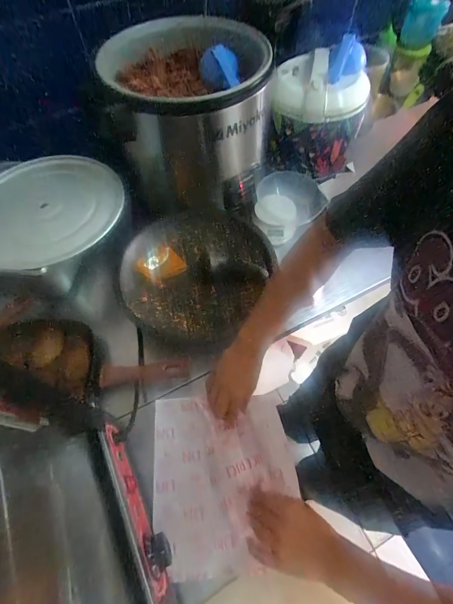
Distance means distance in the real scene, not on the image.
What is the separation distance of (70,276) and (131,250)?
0.17 meters

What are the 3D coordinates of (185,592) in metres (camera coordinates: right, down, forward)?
(-0.062, 0.441, 0.472)

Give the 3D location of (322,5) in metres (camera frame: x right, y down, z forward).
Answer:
(0.219, -0.675, 0.706)

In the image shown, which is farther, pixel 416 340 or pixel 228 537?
pixel 228 537

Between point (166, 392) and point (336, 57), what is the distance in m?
0.86

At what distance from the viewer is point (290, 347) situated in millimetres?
1052

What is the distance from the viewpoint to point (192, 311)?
2.181ft

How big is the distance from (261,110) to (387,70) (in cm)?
73.7

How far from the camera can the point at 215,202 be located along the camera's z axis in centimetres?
74.6

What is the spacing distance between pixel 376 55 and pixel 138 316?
995mm

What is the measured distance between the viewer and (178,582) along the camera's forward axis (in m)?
0.48

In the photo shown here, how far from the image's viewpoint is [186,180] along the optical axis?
2.200ft

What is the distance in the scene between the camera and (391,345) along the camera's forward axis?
1.150 ft

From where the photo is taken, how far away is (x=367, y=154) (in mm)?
863

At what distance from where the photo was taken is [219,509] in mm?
520

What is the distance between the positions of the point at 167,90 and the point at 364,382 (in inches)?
29.05

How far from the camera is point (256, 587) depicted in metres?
0.46

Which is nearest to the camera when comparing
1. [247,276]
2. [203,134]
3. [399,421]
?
[399,421]

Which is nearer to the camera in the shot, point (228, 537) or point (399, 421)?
point (399, 421)

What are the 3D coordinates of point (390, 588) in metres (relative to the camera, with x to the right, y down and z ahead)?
(0.197, 0.345, 0.373)

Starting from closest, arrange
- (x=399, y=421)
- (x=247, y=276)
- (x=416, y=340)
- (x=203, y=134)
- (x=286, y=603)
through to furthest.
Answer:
(x=416, y=340) → (x=399, y=421) → (x=286, y=603) → (x=203, y=134) → (x=247, y=276)

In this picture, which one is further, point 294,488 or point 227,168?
point 227,168

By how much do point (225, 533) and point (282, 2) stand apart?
39.48 inches
